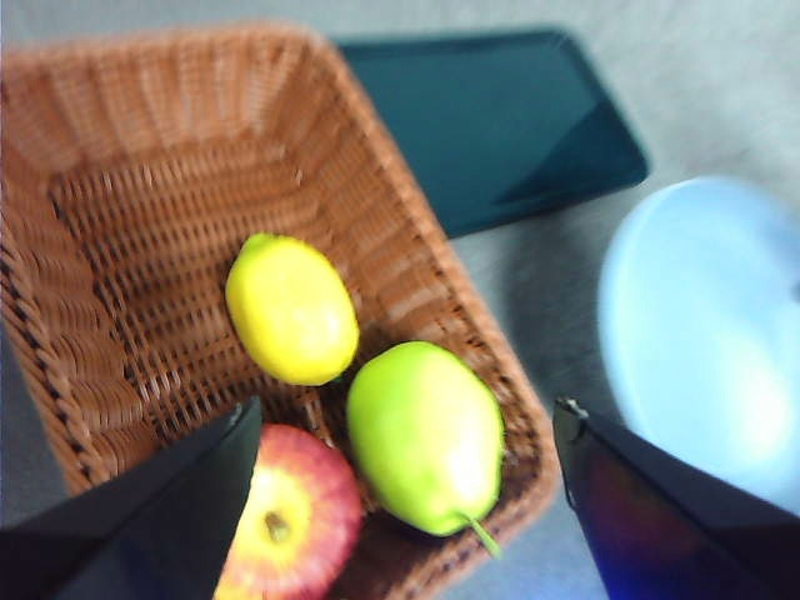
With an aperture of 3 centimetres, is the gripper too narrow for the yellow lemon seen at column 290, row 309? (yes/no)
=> Yes
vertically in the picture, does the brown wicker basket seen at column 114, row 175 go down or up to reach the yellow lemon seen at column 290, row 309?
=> Down
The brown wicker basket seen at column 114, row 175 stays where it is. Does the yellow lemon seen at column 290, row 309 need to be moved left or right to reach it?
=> Left
